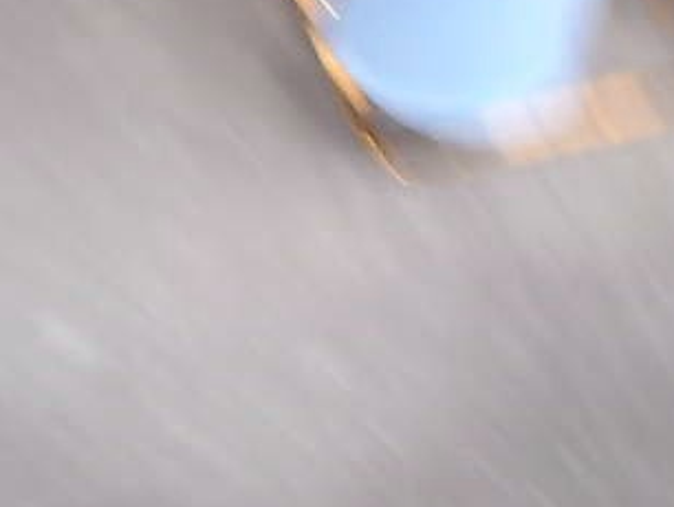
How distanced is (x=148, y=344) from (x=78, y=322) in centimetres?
2.4

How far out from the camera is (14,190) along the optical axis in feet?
1.15

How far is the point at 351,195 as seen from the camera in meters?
0.36

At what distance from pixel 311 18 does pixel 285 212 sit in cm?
9.9

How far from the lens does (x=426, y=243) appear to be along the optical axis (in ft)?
1.16

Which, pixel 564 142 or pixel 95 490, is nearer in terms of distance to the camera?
pixel 95 490

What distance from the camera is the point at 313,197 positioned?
0.36 meters

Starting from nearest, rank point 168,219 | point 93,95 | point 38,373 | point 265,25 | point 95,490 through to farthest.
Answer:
point 95,490, point 38,373, point 168,219, point 93,95, point 265,25

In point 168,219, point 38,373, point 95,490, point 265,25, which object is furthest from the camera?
point 265,25

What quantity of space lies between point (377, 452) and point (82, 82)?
0.18 metres

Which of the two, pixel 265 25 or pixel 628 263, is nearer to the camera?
pixel 628 263

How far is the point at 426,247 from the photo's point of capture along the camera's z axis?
1.157 ft

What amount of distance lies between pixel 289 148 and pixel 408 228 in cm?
5.5

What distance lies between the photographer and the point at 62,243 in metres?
0.34

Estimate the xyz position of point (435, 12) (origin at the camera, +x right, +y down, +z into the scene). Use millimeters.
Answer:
(29, -70, 296)

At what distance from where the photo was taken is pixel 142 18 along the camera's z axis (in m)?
0.40

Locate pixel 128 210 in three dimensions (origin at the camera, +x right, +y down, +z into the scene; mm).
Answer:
(-71, -15, 349)

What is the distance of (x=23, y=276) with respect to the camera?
32.9 centimetres

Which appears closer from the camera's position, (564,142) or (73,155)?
(73,155)

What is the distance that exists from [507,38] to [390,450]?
12.8cm

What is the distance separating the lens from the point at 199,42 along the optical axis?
0.40 metres

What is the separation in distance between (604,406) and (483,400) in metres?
0.04

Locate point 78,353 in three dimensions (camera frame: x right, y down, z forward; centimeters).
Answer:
(-8.1, 3.1, 31.4)
